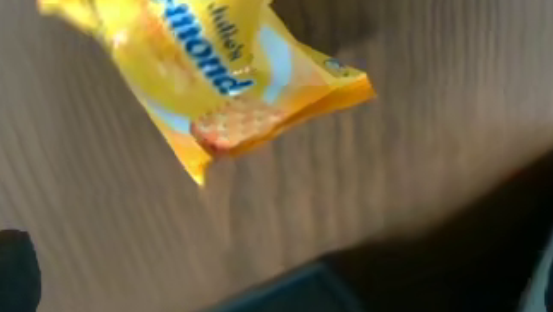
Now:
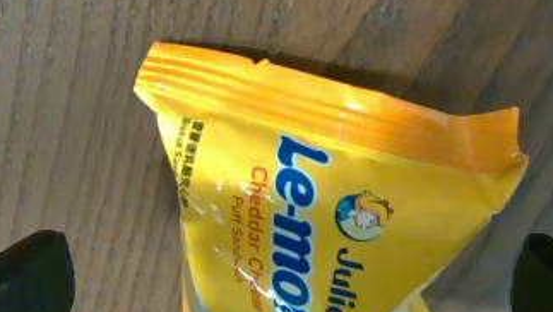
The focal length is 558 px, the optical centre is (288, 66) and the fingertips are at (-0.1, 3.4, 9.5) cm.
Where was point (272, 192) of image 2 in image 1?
[154, 0]
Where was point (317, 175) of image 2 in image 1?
out of view
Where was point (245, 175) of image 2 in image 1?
[133, 3]
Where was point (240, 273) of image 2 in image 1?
[169, 66]
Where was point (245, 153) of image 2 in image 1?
out of view
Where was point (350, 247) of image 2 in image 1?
[213, 1]
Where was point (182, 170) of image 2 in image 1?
[97, 24]
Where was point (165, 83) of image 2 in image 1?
out of view
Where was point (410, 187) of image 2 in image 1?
out of view
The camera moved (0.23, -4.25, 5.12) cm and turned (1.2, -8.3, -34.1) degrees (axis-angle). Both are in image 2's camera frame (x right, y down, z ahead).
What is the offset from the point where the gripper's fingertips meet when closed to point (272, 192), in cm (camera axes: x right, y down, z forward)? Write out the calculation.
In image 1: (154, 0)
Lens distortion: small
Corrected for the turn = (154, 0) rotated by (-1.2, 8.3, 34.1) degrees = (288, -27)
Parallax in y = -27 - 192 = -219 px
Pixels from centre = -27 - 66 = -93 px
Depth = (focal length * move down - pixels from centre * move ahead) / parallax = (558 * (-4.25) - (-93) * 5.12) / (-219) = (-2371.5 - (-476.16)) / (-219) = -1895.34 / (-219) = 8.7 cm
Right of the camera = (x - centre x) * depth / focal length = (272 - 288) * 8.7 / 558 = -0.2 cm
Down from the camera = (y - centre y) * depth / focal length = (192 - 66) * 8.7 / 558 = 2.0 cm
Offset = (right, down, depth) - fingertips = (-0.2, 2.0, 8.7) - (-0.1, 3.4, 9.5) = (-0.1, -1.4, -0.8) cm
Would closing now pinch that exact spot? maybe
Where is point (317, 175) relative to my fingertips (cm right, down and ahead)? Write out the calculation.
In image 1: out of view, so can't triangulate
Estimated depth ~ 8.8 cm
Right of the camera = (x - centre x) * depth / focal length = (317 - 288) * 8.8 / 558 = 0.5 cm
Down from the camera = (y - centre y) * depth / focal length = (175 - 66) * 8.8 / 558 = 1.7 cm
Offset = (right, down, depth) - fingertips = (0.5, 1.7, 8.8) - (-0.1, 3.4, 9.5) = (0.6, -1.7, -0.7) cm
Would closing now pinch that exact spot? maybe
